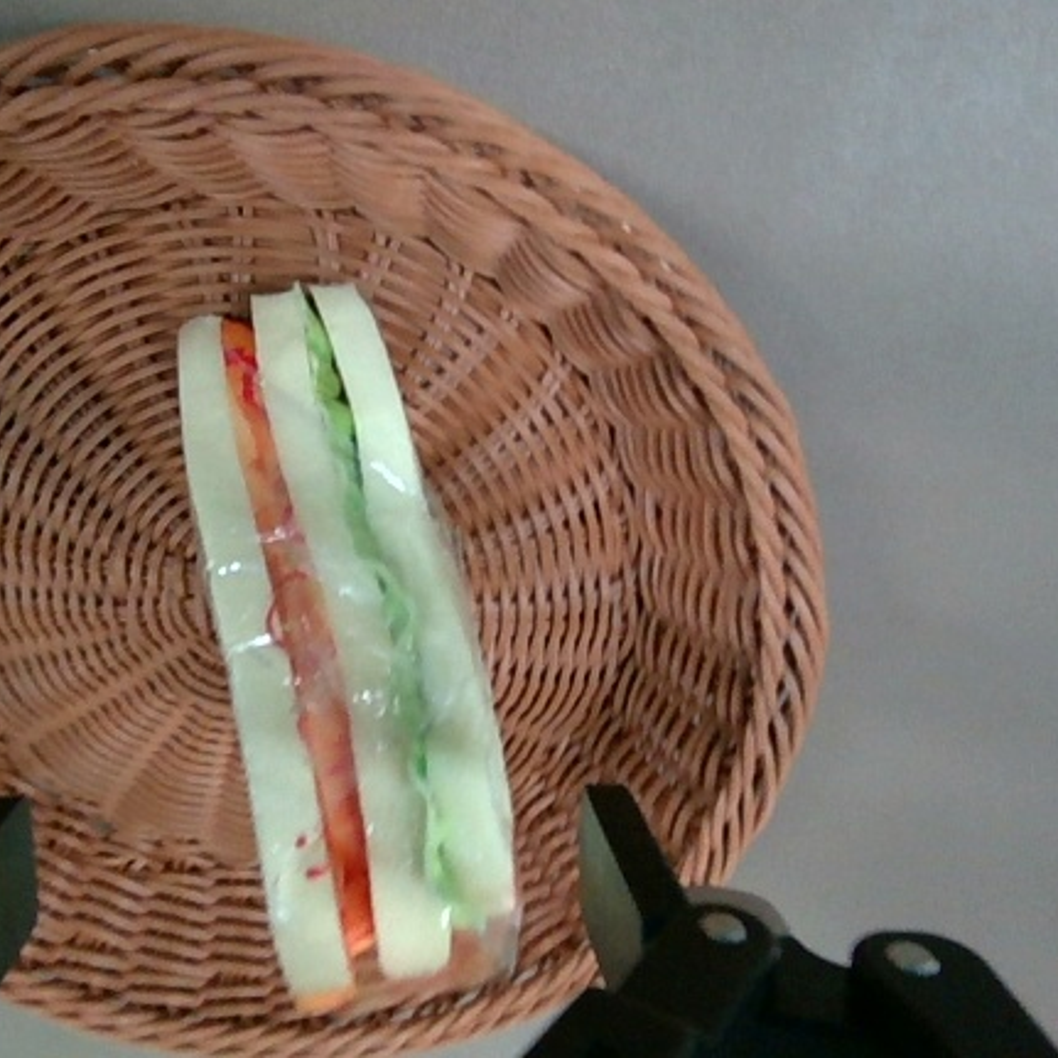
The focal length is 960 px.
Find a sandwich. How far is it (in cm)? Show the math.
Pixel: (337, 585)
Endpoints: (285, 292), (414, 987)
Size in the image = √((414 - 285)² + (987 - 292)²) = 707 px
Real size ≈ 15.0 cm
Distance from the camera = focal length × real size / size in the image = 960 × 15.0 / 707 = 20.4 cm
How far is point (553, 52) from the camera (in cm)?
23.0
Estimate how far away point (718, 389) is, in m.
0.201
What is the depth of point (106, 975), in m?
0.297
